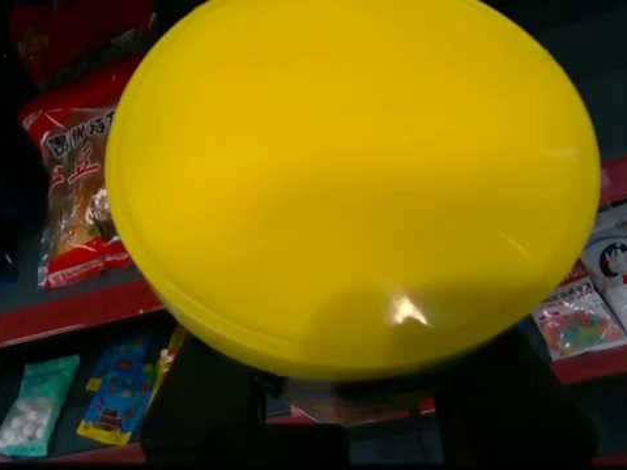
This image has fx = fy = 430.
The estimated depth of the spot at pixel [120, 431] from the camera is 0.825m.
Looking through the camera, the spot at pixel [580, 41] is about 0.568m away.
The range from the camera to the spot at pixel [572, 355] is 0.687m.
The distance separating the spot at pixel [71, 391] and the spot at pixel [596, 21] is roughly 1.155m.
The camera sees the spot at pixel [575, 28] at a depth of 0.596m.
